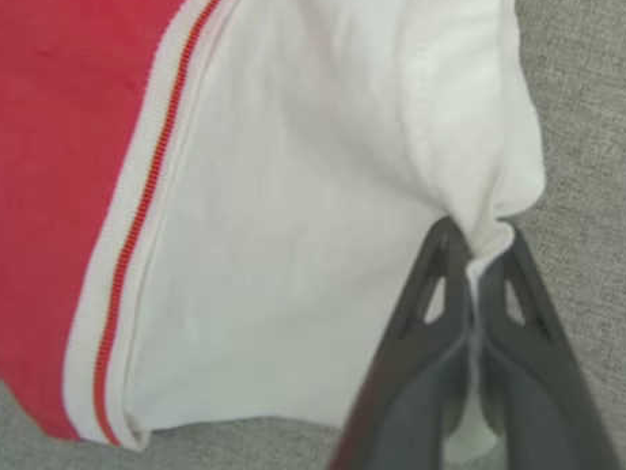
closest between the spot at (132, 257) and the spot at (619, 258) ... The spot at (619, 258)
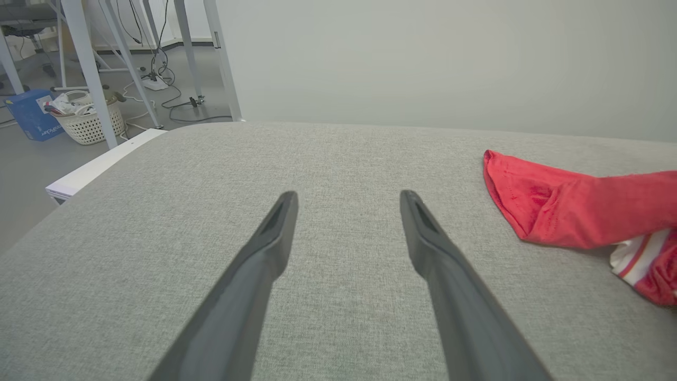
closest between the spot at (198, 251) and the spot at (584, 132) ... The spot at (198, 251)
